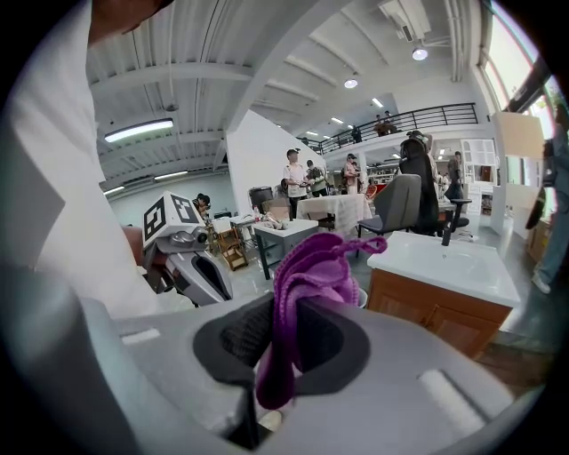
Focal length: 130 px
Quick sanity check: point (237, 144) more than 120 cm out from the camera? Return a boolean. true
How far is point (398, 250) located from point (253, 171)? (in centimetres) 319.1 cm
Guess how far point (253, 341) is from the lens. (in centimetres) 7.4 cm
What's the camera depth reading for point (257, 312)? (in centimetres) 7.9 cm
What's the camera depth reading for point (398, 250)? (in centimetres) 53.8 cm
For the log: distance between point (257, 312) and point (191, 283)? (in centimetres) 11.9 cm
